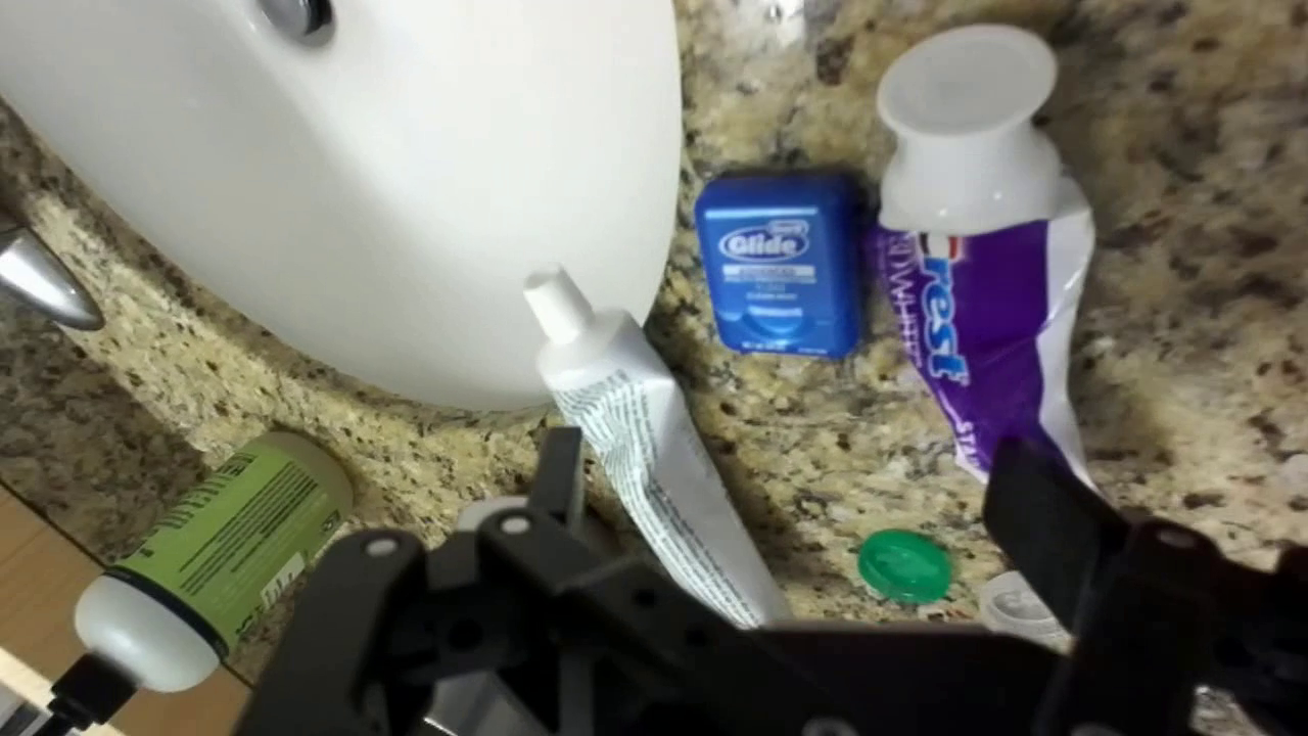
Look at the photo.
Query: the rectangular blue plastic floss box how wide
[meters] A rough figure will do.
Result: Approx. 0.04 m
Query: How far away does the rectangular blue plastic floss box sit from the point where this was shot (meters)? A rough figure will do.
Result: Approx. 0.19 m
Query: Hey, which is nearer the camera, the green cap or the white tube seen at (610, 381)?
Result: The white tube
